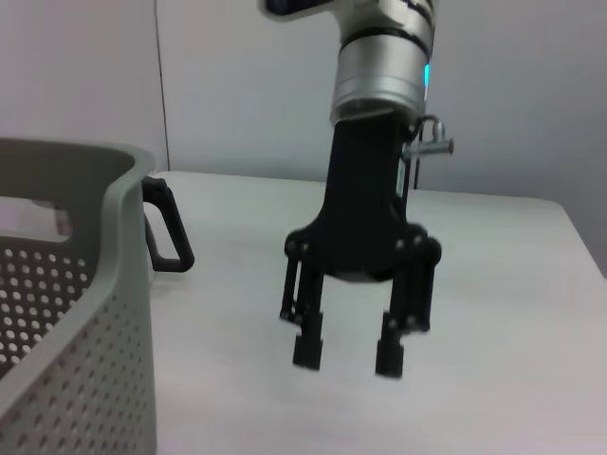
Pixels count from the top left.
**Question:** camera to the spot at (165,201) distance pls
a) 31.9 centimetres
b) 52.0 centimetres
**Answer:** b)

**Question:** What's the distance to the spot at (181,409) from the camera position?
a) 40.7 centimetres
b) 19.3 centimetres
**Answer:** a)

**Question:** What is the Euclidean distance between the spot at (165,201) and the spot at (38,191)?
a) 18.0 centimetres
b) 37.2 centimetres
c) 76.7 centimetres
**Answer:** a)

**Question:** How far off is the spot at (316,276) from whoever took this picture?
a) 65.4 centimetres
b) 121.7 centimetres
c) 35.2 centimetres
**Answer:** c)

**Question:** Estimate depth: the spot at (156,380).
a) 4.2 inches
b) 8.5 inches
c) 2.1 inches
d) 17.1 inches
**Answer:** d)

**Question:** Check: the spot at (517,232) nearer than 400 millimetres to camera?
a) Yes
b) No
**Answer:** b)

